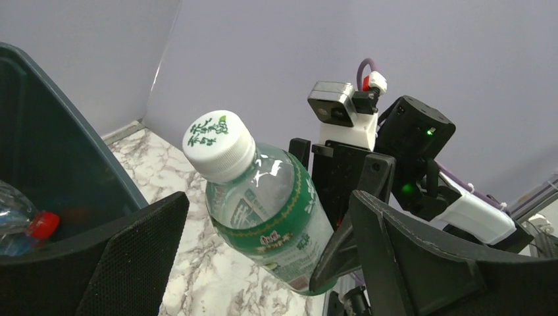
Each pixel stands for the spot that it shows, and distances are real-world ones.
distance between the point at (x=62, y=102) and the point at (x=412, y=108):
380 mm
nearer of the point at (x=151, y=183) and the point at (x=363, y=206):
The point at (x=363, y=206)
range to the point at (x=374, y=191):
241 mm
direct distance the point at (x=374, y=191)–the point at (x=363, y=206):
120 mm
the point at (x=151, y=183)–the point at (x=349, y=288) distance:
576 mm
